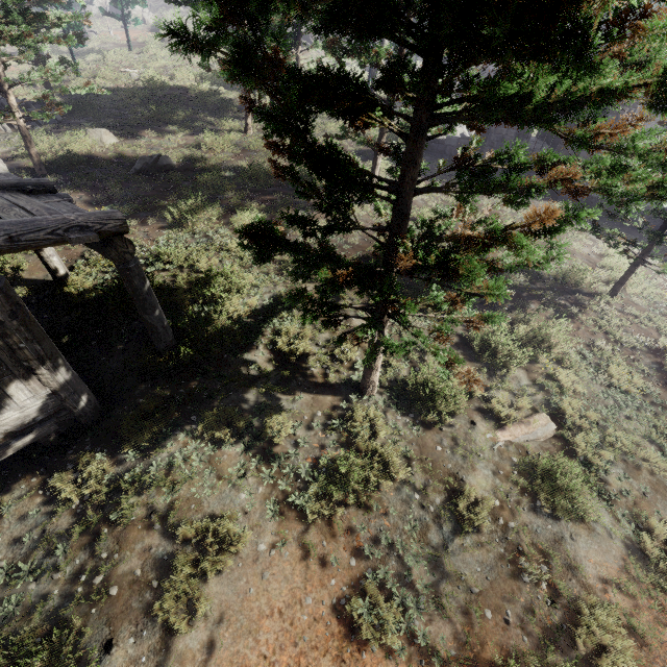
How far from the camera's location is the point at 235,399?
286 inches

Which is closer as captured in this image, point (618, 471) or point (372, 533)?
point (372, 533)

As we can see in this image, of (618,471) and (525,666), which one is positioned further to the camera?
(618,471)

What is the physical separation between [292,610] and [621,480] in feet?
22.9

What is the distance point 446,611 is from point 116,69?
38.3 m

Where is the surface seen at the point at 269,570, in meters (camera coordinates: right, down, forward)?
(-0.99, 3.67, 5.17)

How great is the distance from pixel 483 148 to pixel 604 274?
1043 cm

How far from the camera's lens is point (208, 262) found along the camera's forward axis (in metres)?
10.5

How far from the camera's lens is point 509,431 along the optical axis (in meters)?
7.50

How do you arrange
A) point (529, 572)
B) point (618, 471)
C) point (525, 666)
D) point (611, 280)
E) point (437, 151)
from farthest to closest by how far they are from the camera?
1. point (437, 151)
2. point (611, 280)
3. point (618, 471)
4. point (529, 572)
5. point (525, 666)

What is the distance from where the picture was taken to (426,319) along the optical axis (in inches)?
390

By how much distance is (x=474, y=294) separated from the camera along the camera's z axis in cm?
482

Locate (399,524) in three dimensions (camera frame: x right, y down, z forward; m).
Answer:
(1.19, 3.43, 5.98)

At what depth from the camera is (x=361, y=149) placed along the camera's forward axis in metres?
19.8

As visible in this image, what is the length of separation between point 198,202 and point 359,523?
12.0 metres

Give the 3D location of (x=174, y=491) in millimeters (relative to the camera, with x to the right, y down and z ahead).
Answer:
(-2684, 2667, 5633)

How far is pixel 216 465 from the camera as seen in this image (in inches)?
243

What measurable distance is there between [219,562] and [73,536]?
241 cm

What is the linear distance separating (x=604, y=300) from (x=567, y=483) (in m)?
8.44

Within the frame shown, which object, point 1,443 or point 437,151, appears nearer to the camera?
point 1,443

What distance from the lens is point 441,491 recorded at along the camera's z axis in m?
6.40

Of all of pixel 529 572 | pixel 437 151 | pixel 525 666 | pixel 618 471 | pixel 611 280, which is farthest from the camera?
pixel 437 151

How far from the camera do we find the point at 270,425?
22.6 ft
